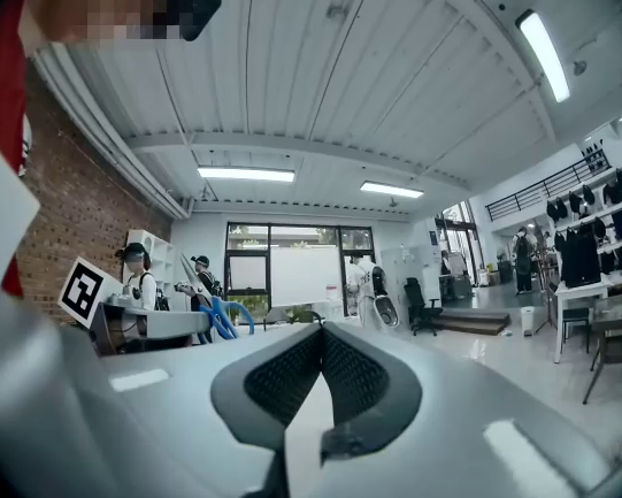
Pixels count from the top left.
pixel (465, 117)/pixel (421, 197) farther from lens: pixel (421, 197)
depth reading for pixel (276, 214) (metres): 3.77
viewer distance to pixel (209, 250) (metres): 3.27
